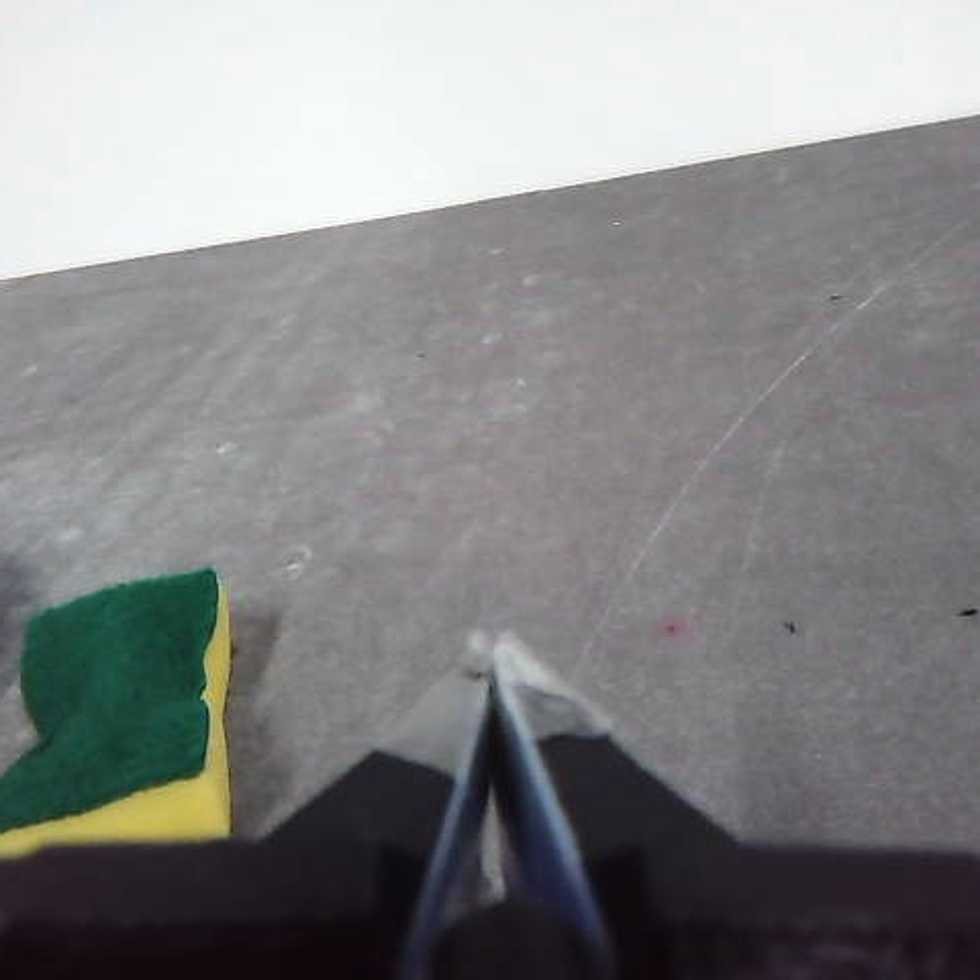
Q1. Estimate the sideways and vertical offset of the sponge located at x=123, y=703 from the gripper's line of sight. Use centimeters. Just the number. Use signs: + is right and down.
A1. (-11.1, +8.9)

Q2. Robot, how far forward along the approach axis is the sponge located at x=123, y=703 from your fingertips? Use centimeters. Just the number.
A2. 12.1

